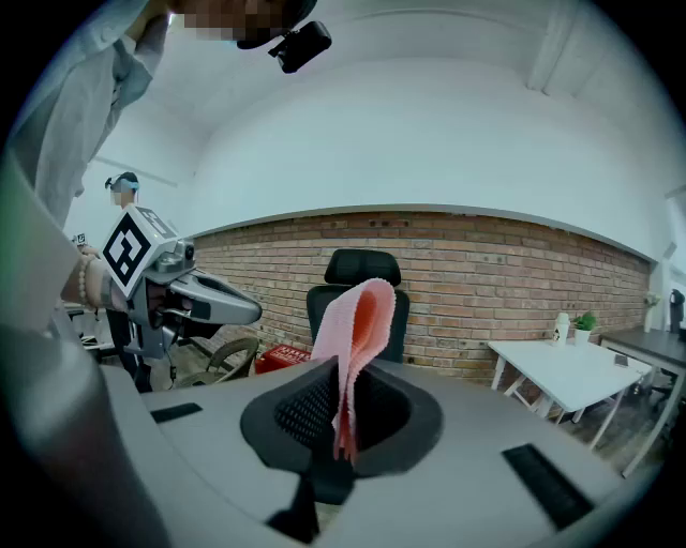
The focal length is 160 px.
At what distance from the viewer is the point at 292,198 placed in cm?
94.9

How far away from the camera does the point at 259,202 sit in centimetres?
104.1

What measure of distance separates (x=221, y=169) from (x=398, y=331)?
2.04 metres

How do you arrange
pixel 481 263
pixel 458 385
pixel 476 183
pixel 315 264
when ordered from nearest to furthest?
pixel 458 385 < pixel 476 183 < pixel 481 263 < pixel 315 264

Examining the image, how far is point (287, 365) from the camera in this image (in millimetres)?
843

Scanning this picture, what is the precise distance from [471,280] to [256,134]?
1.94 m

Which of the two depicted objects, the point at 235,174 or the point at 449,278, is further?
the point at 235,174

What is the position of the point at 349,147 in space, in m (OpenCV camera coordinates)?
(0.027, -0.760, 0.819)

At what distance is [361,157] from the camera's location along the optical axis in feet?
2.63

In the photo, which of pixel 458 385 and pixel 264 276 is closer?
pixel 458 385

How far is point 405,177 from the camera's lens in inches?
29.12

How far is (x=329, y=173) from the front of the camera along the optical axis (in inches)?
33.97

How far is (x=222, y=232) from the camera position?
143.7cm

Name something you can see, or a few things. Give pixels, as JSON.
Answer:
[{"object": "cloth", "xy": [359, 328]}]

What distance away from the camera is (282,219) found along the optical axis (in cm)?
116.3

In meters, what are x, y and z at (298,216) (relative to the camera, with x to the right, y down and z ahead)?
(-0.315, -0.390, 1.033)

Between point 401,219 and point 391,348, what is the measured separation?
0.71 m

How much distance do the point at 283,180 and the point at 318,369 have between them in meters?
1.19
